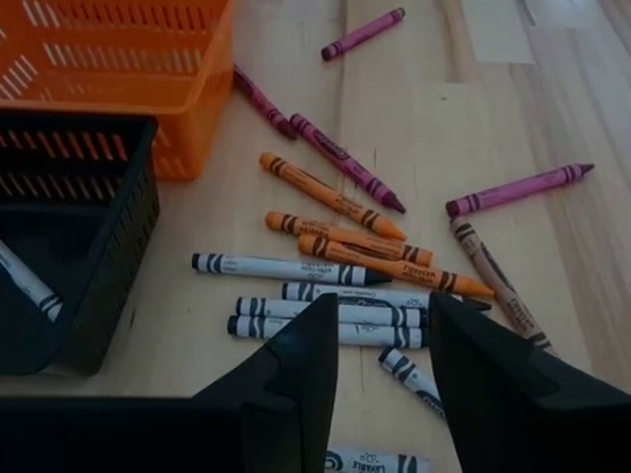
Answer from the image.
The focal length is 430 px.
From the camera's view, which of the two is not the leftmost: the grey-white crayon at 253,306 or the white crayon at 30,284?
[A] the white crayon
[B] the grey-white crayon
B
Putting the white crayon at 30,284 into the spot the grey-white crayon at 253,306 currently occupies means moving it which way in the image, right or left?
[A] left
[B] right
B
